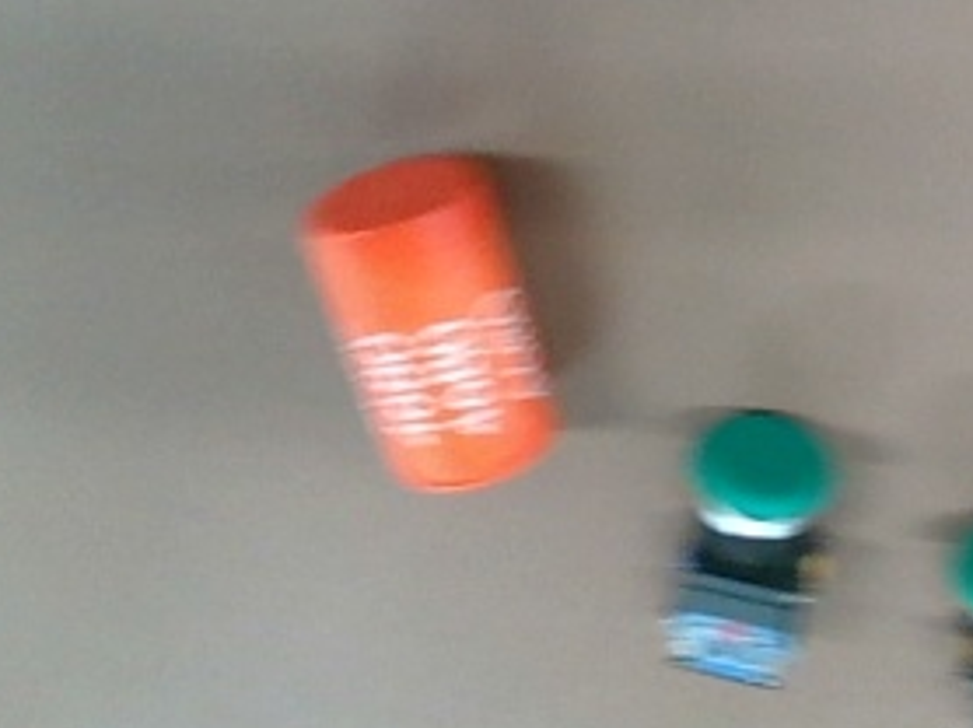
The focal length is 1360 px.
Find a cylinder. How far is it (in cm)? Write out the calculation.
Pixel: (432, 323)
Endpoints: (387, 166), (479, 489)
Span in the image = sqrt((479 - 387)^2 + (489 - 166)^2) = 336 px
Actual span: about 8.9 cm
Distance from the camera = focal length * actual span / span in the image = 1360 * 8.9 / 336 = 36.0 cm
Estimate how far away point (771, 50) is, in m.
0.33
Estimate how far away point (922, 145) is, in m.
0.33
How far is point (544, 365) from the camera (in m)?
0.39
